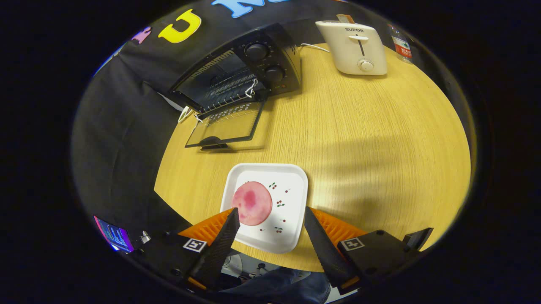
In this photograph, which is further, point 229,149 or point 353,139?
point 229,149

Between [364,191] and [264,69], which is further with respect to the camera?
[264,69]

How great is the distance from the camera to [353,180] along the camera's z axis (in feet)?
0.56

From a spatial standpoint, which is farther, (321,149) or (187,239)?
(321,149)

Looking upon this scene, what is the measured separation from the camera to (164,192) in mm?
422

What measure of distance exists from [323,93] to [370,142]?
158 mm

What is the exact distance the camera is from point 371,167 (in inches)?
6.37

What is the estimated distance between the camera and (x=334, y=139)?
207mm

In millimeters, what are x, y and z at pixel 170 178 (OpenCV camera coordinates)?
(-418, 116, 422)

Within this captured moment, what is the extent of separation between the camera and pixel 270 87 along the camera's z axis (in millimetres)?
274

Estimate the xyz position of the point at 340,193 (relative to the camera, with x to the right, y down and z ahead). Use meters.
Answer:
(0.094, 0.066, 0.172)

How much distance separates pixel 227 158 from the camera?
304 millimetres

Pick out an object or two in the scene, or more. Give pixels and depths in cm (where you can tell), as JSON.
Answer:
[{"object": "round wooden table", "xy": [380, 139], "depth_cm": 16.7}, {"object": "black toaster oven", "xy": [241, 71]}, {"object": "white pop-up toaster", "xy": [354, 47]}, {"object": "plastic bottle", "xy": [400, 44]}, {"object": "square white plate", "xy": [291, 181], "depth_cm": 21.1}]

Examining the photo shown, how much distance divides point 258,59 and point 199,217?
434mm

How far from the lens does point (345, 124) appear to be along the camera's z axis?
207mm

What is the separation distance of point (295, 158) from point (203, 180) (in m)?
0.25

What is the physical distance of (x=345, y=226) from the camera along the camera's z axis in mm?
92

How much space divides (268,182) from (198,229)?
155 mm
